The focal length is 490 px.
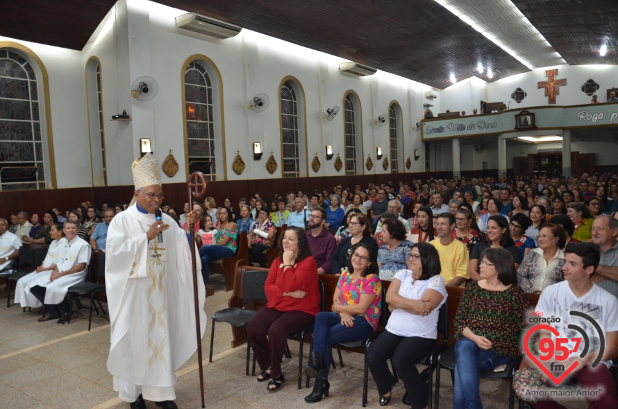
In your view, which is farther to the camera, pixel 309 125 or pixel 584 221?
pixel 309 125

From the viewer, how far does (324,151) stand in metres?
16.1

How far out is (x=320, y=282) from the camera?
4.18 meters

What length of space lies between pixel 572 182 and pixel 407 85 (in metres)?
9.50

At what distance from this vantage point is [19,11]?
8.88 m

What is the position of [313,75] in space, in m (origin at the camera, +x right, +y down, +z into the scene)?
(0.13, -4.08, 15.53)

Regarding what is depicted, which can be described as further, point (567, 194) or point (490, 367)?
point (567, 194)

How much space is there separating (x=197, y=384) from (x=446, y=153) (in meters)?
21.6

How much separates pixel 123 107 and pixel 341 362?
28.1 ft

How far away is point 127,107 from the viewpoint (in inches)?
419

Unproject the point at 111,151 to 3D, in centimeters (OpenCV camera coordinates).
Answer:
(-449, -122, 1123)

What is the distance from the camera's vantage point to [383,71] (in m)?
18.8

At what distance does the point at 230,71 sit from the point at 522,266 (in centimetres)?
1035

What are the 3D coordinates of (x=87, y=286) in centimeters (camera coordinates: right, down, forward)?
(-251, 93, 559)

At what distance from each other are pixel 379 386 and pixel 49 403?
2424 millimetres

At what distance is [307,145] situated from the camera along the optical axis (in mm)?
15359

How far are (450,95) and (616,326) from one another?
22.1 meters

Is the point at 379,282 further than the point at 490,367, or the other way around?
the point at 379,282

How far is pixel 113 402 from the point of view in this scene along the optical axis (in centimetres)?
364

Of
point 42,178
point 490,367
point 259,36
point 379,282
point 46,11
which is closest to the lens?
point 490,367

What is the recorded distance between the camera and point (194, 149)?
40.3ft

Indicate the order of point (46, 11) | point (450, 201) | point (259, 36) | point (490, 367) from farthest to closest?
1. point (259, 36)
2. point (46, 11)
3. point (450, 201)
4. point (490, 367)

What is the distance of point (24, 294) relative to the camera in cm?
600
